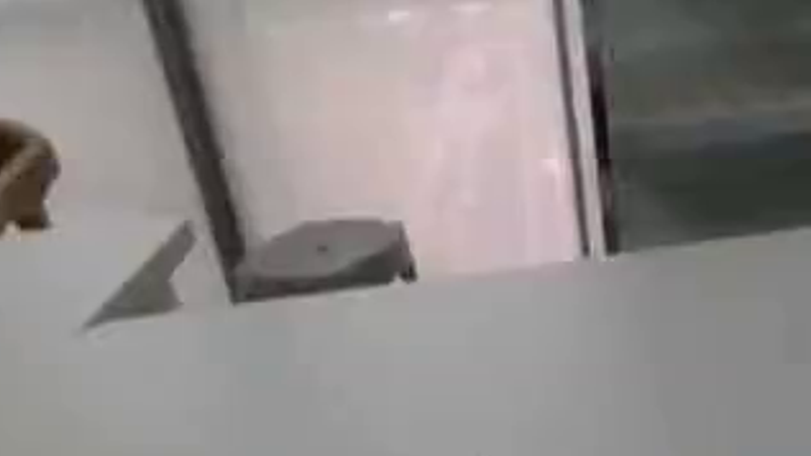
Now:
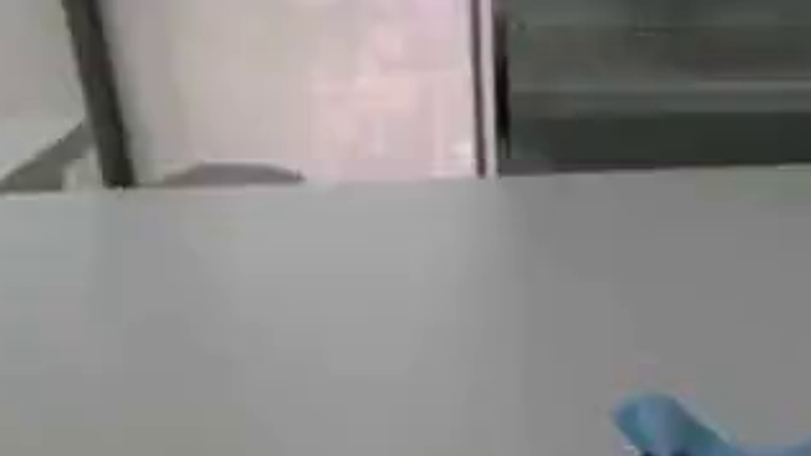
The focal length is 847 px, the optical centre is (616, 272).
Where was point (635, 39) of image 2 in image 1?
[733, 54]
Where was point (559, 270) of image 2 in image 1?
[707, 382]
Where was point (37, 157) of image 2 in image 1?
[143, 269]
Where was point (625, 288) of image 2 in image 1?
[790, 404]
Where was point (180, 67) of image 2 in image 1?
[278, 125]
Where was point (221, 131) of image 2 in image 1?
[322, 184]
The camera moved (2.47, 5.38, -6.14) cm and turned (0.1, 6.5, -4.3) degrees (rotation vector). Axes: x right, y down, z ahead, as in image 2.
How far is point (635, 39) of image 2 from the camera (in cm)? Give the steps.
Same point in image 1: (733, 54)
Lens distortion: small
Corrected for the turn = (733, 54) rotated by (-0.1, -6.5, 4.3) degrees = (652, 63)
Shift in y = 63 - 39 = 24 px
Pixels from centre = 63 - 272 = -209 px
Depth = (focal length * move down - pixels from centre * move ahead) / shift = (847 * 5.38 - (-209) * (-6.14)) / 24 = (4556.86 - 1283.26) / 24 = 3273.6 / 24 = 136.4 cm
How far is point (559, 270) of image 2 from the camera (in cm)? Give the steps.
Same point in image 1: (707, 382)
Lens distortion: small
Corrected for the turn = (707, 382) rotated by (-0.1, -6.5, 4.3) degrees = (602, 386)
Shift in y = 386 - 270 = 116 px
Pixels from centre = 386 - 272 = 114 px
Depth = (focal length * move down - pixels from centre * move ahead) / shift = (847 * 5.38 - 114 * (-6.14)) / 116 = (4556.86 - (-699.96)) / 116 = 5256.82 / 116 = 45.3 cm
